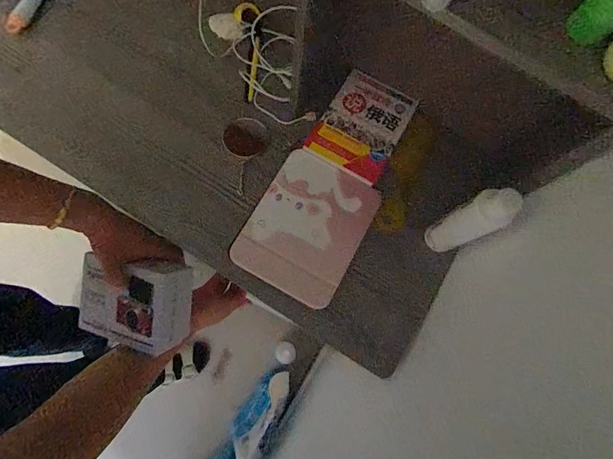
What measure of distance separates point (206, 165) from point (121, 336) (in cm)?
26.3

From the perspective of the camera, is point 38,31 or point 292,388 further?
point 292,388

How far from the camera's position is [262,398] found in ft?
3.000

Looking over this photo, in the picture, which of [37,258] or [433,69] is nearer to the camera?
[433,69]

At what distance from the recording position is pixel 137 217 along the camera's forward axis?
0.487m

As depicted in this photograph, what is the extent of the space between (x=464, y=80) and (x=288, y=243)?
1.196 ft

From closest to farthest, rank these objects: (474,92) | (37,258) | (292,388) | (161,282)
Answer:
(161,282)
(474,92)
(37,258)
(292,388)

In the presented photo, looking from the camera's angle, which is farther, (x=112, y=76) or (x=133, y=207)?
(x=112, y=76)

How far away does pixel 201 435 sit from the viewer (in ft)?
3.174

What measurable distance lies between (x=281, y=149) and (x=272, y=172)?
40 millimetres

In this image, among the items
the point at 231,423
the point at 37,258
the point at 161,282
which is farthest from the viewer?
the point at 231,423

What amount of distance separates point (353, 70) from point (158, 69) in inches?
12.32

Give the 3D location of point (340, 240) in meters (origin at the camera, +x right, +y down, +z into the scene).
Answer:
(0.048, 0.015, 0.491)

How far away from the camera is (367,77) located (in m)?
0.563

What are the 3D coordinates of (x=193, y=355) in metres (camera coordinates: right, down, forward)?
(-0.336, 0.377, 1.041)

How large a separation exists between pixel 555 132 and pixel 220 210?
18.25 inches

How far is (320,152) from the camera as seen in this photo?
523 millimetres

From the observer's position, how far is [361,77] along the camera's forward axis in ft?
1.842

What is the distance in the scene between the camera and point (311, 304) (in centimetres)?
46.7

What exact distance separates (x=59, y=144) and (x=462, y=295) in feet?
2.057

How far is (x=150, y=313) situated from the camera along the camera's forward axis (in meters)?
0.444

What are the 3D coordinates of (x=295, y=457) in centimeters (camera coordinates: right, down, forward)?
(-2.3, 48.5, 74.2)

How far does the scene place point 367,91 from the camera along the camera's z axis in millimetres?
556
